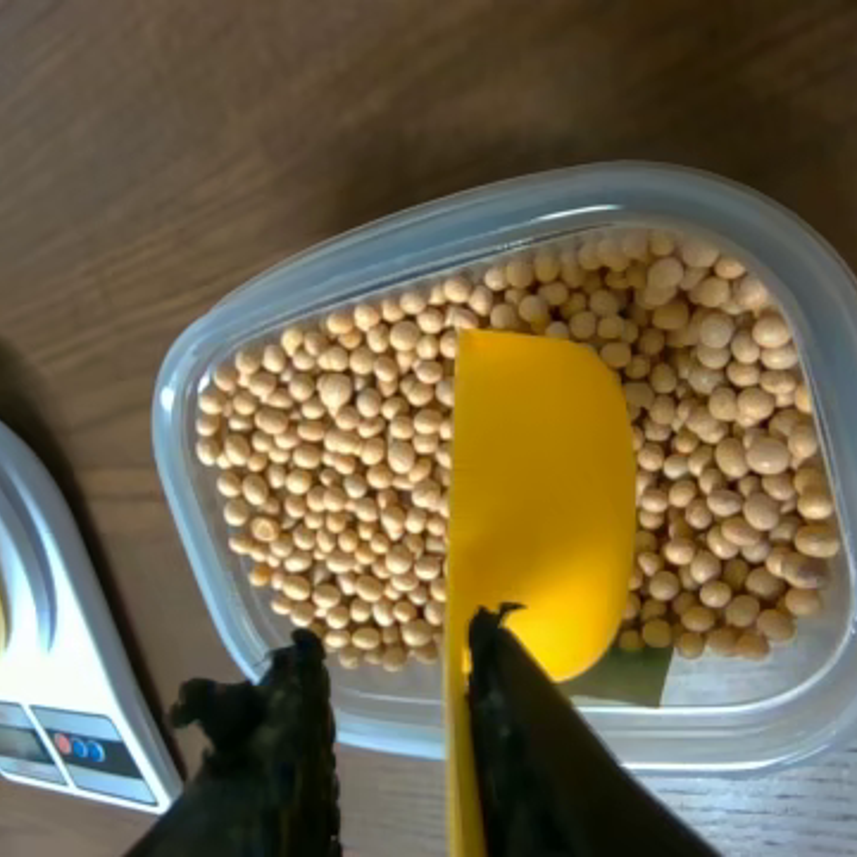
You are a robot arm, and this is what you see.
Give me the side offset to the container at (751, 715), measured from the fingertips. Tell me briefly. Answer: Looks like 0.072 m right.
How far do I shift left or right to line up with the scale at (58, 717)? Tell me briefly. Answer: 0.155 m left.
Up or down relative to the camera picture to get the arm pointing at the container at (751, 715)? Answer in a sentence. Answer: It's down.
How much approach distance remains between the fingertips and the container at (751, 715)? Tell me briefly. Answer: 0.039 m from the fingertips.
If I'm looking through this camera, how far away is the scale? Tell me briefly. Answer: About 0.378 m.
